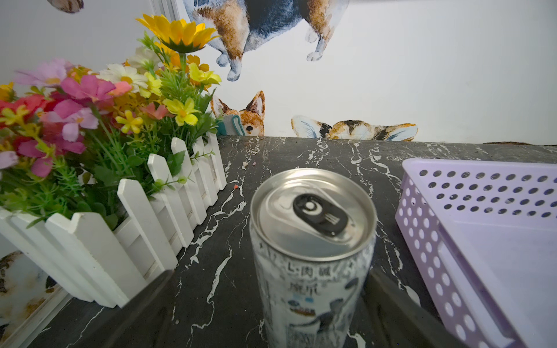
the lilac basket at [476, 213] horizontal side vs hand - right
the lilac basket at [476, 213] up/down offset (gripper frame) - down by 65 mm
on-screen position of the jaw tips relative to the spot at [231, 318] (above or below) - above
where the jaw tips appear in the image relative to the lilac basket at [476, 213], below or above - below
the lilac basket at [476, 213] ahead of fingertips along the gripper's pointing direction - 129 mm
